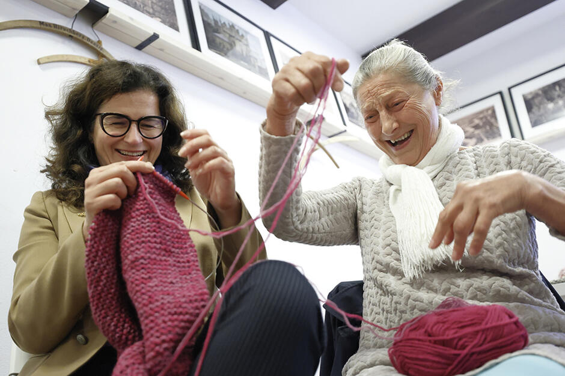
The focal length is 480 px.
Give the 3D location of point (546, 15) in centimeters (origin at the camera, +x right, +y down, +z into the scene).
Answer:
(149, -97, 271)

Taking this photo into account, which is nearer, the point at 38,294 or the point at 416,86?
the point at 38,294

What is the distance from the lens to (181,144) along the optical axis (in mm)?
1095

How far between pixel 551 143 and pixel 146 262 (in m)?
2.70

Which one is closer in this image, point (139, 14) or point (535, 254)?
point (535, 254)

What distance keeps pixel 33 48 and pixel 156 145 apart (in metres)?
0.59

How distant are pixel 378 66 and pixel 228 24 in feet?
3.62

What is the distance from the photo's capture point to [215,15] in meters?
1.90

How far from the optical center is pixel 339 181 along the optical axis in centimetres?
232

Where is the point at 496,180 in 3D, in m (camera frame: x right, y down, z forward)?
(0.31, -0.01, 0.69)

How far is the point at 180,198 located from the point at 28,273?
0.32 metres

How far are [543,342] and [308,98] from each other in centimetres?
50

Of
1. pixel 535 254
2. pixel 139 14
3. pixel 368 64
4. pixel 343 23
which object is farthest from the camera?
pixel 343 23

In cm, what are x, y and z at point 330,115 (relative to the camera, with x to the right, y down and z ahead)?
(22, -34, 225)

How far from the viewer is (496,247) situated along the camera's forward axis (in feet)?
2.66

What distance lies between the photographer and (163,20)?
5.45ft

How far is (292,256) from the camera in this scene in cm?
184

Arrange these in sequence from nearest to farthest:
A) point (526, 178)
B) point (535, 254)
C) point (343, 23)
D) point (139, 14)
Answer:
point (526, 178), point (535, 254), point (139, 14), point (343, 23)

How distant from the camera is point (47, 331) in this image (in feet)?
2.39

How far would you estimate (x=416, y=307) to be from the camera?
0.80 metres

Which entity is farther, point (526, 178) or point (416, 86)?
point (416, 86)

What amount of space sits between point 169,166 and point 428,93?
583 mm

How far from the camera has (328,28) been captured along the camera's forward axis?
8.93 feet
